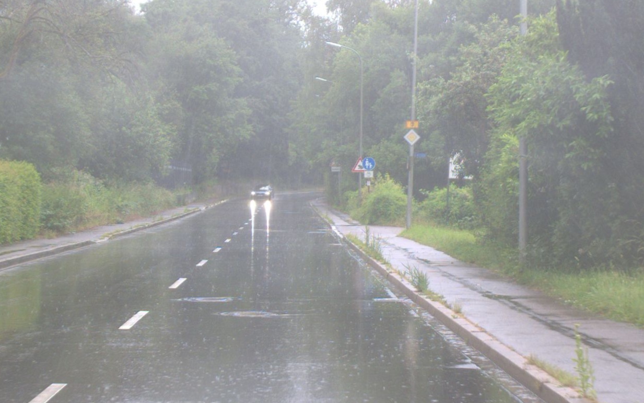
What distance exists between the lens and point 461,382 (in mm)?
42507

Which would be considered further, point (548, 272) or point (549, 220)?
point (549, 220)

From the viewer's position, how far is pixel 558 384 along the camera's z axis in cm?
1365

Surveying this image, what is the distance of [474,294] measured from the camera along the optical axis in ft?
84.1

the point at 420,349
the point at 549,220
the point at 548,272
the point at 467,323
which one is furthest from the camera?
the point at 420,349

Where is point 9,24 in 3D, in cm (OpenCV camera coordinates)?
(-1159, -652, 6632)

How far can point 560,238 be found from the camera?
30956mm

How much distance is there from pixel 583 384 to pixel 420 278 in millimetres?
16835

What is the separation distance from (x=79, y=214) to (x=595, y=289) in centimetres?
3631

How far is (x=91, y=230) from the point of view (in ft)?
191

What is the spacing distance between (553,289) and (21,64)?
42297mm

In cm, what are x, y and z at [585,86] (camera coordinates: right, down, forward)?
(381, -165, 2604)

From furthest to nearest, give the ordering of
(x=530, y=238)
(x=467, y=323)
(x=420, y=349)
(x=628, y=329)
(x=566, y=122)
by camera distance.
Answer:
(x=420, y=349)
(x=530, y=238)
(x=566, y=122)
(x=467, y=323)
(x=628, y=329)

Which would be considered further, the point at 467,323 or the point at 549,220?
the point at 549,220

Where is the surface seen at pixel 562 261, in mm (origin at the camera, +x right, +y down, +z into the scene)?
(4088, 1007, 30476)

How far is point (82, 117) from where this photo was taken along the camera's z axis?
217 ft

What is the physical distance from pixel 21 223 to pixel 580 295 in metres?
24.8

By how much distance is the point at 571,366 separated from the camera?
1476 cm

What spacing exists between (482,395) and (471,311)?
2120 cm

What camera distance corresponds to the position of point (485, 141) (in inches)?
1691

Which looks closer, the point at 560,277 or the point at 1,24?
the point at 560,277

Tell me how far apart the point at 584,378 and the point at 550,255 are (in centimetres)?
1638

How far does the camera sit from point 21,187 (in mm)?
46202
